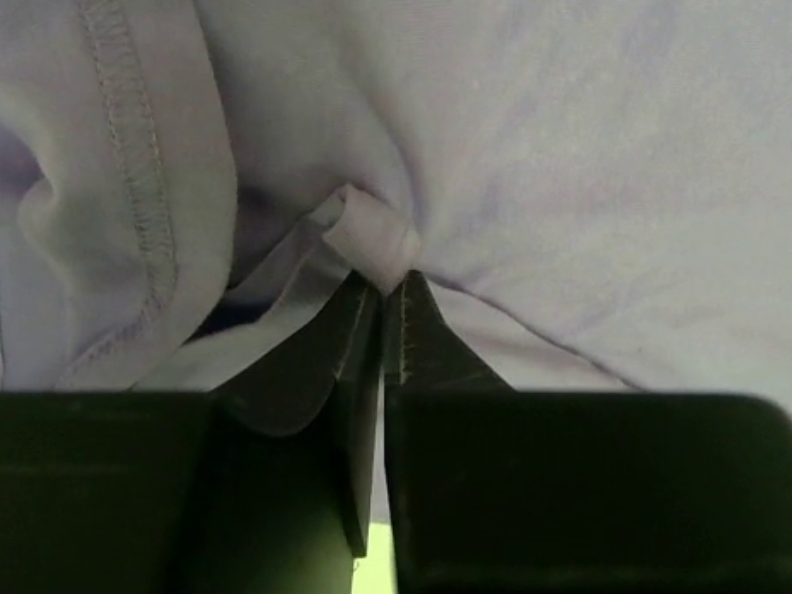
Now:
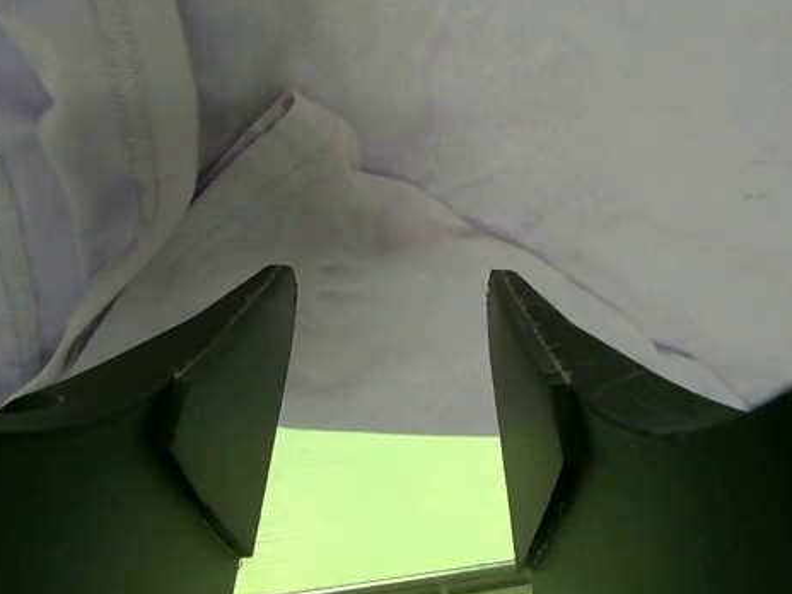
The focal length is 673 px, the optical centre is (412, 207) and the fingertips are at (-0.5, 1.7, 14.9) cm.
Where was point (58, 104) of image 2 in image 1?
[50, 187]
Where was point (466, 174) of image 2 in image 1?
[527, 266]
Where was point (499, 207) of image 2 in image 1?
[559, 299]
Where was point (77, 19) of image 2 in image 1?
[73, 77]
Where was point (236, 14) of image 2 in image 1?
[282, 80]
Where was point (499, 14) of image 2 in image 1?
[600, 83]
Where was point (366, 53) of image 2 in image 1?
[433, 130]
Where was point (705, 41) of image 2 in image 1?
out of view
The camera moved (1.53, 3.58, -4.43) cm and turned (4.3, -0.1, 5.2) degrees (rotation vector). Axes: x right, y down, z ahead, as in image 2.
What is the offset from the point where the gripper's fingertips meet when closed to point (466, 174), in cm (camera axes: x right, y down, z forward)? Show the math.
Same point in image 1: (527, 266)
Lens distortion: small
Without the rotation = (527, 266) rotated by (-4.3, 0.1, -5.2) degrees = (536, 306)
Parallax in y = 306 - 174 = 132 px
Pixels from centre = 306 - 207 = 99 px
Depth = (focal length * move down - pixels from centre * move ahead) / parallax = (673 * 3.58 - 99 * (-4.43)) / 132 = (2409.34 - (-438.57)) / 132 = 2847.91 / 132 = 21.6 cm
Right of the camera = (x - centre x) * depth / focal length = (466 - 412) * 21.6 / 673 = 1.7 cm
Down from the camera = (y - centre y) * depth / focal length = (174 - 207) * 21.6 / 673 = -1.1 cm
Offset = (right, down, depth) - fingertips = (1.7, -1.1, 21.6) - (-0.5, 1.7, 14.9) = (2.2, -2.8, 6.7) cm
Is that point where the fingertips would close? no
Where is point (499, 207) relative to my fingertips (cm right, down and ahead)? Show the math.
Same point in image 1: (559, 299)
Lens distortion: small
Without the rotation = (559, 299) rotated by (-4.3, 0.1, -5.2) degrees = (572, 337)
Parallax in y = 337 - 207 = 130 px
Pixels from centre = 337 - 207 = 130 px
Depth = (focal length * move down - pixels from centre * move ahead) / parallax = (673 * 3.58 - 130 * (-4.43)) / 130 = (2409.34 - (-575.9)) / 130 = 2985.24 / 130 = 23.0 cm
Right of the camera = (x - centre x) * depth / focal length = (499 - 412) * 23.0 / 673 = 3.0 cm
Down from the camera = (y - centre y) * depth / focal length = (207 - 207) * 23.0 / 673 = 0.0 cm
Offset = (right, down, depth) - fingertips = (3.0, 0.0, 23.0) - (-0.5, 1.7, 14.9) = (3.5, -1.7, 8.1) cm
Is that point where the fingertips would close? no
